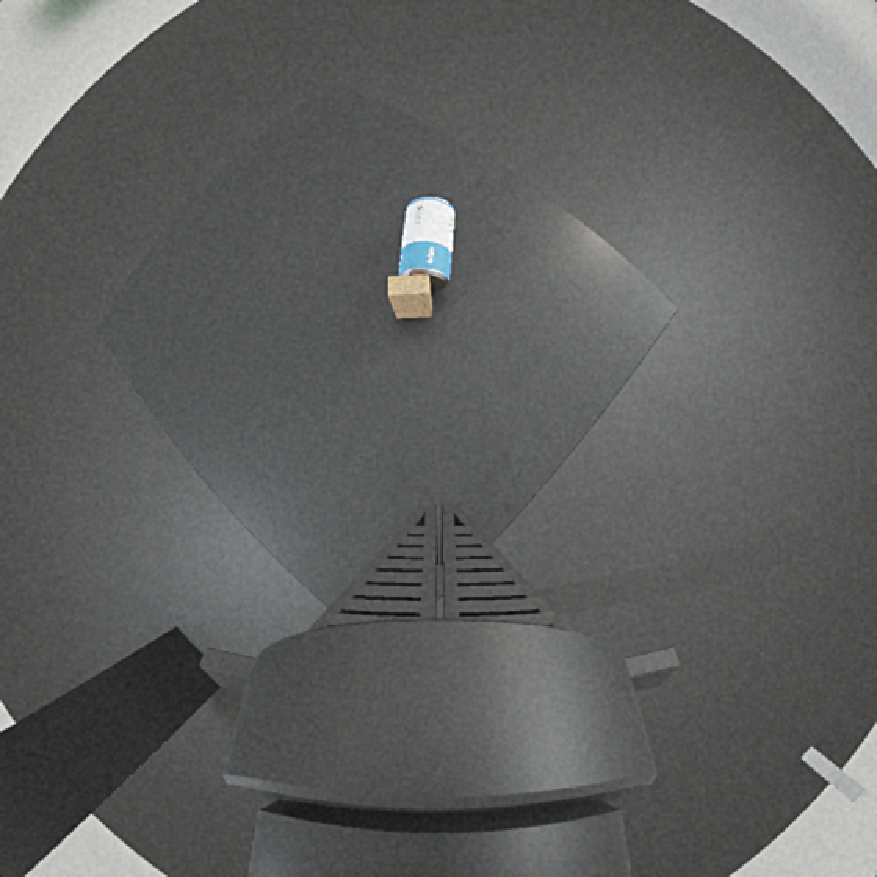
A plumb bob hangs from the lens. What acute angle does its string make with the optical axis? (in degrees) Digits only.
3
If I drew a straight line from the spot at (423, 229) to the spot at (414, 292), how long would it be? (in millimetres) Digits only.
99
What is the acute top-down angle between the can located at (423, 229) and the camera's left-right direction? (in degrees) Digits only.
86
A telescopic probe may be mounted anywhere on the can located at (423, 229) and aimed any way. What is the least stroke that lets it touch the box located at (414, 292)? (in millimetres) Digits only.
10
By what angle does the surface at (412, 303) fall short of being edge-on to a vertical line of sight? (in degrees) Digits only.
0
